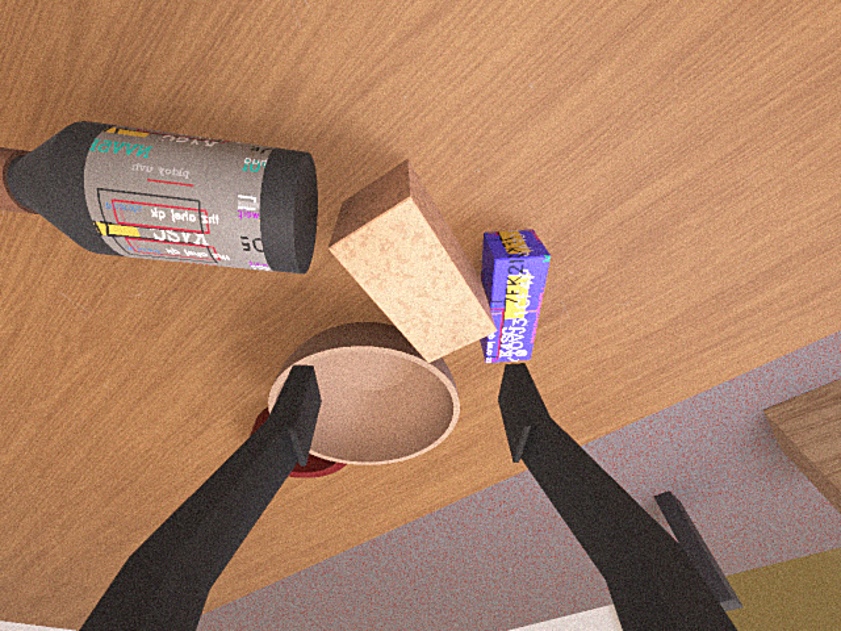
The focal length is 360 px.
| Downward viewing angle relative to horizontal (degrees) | 52 deg |
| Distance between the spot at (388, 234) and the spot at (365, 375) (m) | 0.18 m |
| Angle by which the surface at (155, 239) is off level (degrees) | 13 deg |
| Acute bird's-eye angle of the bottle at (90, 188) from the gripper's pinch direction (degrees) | 8 deg |
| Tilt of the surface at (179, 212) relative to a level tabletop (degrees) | 15 deg |
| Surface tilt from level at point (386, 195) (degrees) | 90 deg |
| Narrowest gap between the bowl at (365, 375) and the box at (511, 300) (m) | 0.03 m |
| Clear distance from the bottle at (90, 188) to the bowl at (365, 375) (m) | 0.05 m |
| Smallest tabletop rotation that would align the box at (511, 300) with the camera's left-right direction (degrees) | 87 deg |
